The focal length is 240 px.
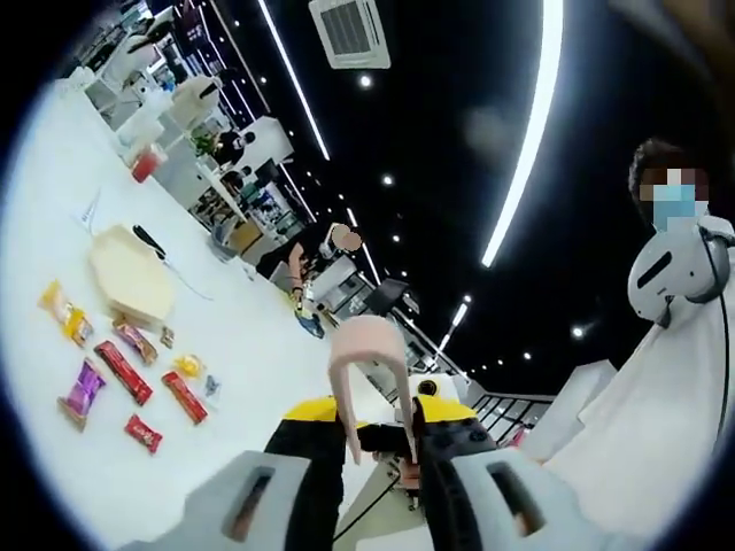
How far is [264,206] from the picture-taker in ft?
16.94

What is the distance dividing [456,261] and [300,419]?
4.14 meters

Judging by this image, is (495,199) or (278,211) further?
(278,211)

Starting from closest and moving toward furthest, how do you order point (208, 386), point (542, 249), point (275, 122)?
point (208, 386)
point (542, 249)
point (275, 122)

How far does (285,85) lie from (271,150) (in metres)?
1.72

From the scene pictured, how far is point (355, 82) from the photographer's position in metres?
2.40

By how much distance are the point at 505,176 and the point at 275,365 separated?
2.53m

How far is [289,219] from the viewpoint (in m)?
5.53

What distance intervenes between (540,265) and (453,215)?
55.28 inches

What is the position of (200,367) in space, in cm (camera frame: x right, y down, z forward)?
(-28.8, 13.9, 30.4)

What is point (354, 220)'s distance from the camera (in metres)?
5.63

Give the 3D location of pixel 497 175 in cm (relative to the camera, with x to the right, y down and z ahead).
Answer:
(128.1, -113.8, 212.5)

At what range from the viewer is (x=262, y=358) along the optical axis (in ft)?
1.95

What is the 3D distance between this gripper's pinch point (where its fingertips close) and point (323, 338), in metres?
1.56

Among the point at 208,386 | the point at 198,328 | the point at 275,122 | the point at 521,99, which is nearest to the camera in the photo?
the point at 208,386

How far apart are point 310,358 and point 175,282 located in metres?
0.69

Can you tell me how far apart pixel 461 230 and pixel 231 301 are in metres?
3.22

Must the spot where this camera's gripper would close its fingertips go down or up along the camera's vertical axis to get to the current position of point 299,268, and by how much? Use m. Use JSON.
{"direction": "up", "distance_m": 0.158}

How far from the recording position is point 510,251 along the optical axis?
2.73 meters

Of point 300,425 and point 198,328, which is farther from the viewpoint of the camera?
point 198,328

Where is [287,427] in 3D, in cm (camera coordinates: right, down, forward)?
(-3.2, 5.3, 7.3)

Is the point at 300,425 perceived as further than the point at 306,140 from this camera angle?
No

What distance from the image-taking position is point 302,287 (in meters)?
1.62

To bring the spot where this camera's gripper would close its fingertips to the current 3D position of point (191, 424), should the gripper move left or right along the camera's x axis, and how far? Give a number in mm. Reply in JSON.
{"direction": "left", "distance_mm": 249}

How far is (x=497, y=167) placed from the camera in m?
2.04

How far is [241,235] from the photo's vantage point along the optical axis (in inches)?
162.89

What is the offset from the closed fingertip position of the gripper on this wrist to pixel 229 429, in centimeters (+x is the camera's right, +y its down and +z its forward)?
(-22.7, 17.9, 15.2)
